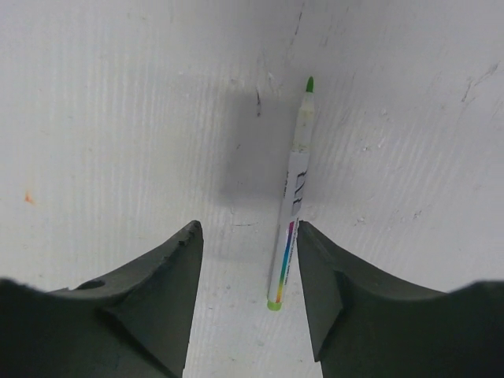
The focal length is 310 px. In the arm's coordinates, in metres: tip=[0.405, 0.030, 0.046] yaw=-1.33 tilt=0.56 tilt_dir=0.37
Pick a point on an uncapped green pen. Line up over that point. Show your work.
Uncapped green pen: pixel (290, 205)
Going straight down, the gripper lands at: (254, 207)
Offset right in the image ≈ 0.020 m
Offset up in the image ≈ 0.002 m
Image right, in the arm's axes = (cos(yaw), sin(yaw)) = (cos(-1.33), sin(-1.33)) = (0.238, -0.971)
Image up, in the arm's axes = (-sin(yaw), cos(yaw)) = (0.971, 0.238)
Move = offset right × image right + offset up × image up = 0.020 × (0.238, -0.971) + 0.002 × (0.971, 0.238) = (0.007, -0.019) m
Goal = tip + move = (0.405, 0.030) + (0.007, -0.019) = (0.412, 0.011) m
Length of the move = √(0.007² + (-0.019)²) = 0.02025 m
Already lined up (within 0.02 m)? 0.02025 ≥ 0.02, so no
